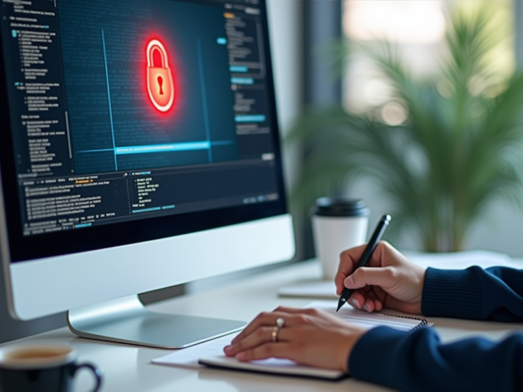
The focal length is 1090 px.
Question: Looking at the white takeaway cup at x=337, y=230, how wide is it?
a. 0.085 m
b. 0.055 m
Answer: a

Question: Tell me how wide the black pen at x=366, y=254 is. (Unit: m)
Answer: 0.010 m

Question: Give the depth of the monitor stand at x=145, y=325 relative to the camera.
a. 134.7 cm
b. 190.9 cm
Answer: a

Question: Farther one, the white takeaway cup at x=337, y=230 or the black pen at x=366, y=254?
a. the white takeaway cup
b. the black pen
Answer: a

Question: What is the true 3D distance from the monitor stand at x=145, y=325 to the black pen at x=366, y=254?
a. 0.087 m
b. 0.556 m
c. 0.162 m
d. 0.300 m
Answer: d

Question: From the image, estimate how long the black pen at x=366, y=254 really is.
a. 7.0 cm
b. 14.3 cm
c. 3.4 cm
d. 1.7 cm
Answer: b

